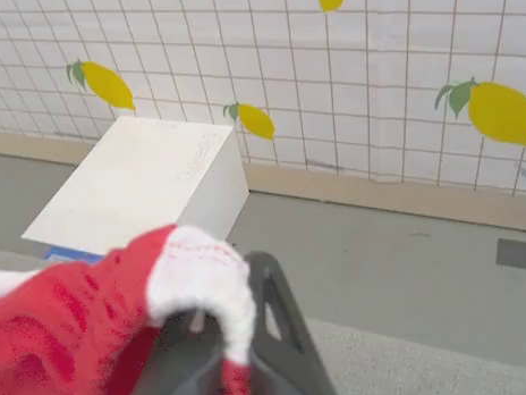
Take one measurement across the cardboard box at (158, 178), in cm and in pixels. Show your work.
Physical size: about 29.6 cm
Opposite edges: (56, 194), (243, 166)
Apparent size = sqrt((243 - 56)^2 + (194 - 166)^2) = 189 px
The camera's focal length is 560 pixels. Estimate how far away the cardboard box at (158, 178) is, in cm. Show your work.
Distance = focal length * physical size / apparent size = 560 * 29.6 / 189 = 87.7 cm
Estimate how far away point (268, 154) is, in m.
0.895
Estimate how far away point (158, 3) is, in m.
0.774
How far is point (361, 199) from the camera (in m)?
0.881
